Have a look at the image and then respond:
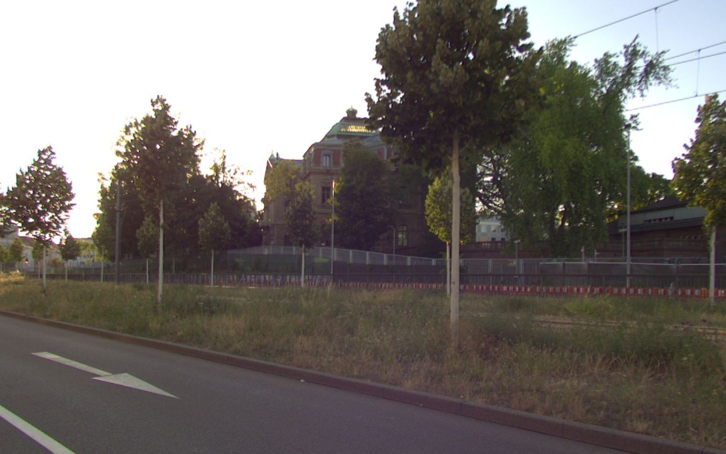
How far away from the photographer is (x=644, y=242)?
57.4m

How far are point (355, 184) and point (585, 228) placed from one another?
24.8 metres

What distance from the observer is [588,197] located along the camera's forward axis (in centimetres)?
4601

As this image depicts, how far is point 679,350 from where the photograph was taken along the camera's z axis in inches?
292

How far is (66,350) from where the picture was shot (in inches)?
370

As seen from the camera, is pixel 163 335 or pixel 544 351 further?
pixel 163 335

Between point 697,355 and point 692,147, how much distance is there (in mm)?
14629

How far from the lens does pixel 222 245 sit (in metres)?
38.5

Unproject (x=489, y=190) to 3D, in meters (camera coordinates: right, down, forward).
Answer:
(14.86, -4.18, 67.51)

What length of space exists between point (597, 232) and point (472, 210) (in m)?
28.2

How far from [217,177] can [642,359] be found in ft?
218

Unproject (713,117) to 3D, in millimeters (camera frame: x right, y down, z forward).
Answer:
(11065, -3351, 18744)

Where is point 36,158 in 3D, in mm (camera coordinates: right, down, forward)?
(-13461, -2751, 22032)

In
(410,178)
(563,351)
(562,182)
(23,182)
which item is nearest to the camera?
(563,351)

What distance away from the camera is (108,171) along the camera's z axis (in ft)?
245

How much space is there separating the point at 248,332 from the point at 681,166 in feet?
49.8

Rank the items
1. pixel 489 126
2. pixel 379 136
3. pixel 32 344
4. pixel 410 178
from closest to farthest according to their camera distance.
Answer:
pixel 489 126 < pixel 379 136 < pixel 32 344 < pixel 410 178

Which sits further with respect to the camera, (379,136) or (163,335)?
(163,335)

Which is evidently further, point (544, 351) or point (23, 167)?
point (23, 167)

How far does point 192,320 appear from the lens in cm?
1262

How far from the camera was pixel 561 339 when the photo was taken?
8205 mm

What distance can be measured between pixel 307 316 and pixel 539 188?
1602 inches

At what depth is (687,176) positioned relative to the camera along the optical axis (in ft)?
60.9
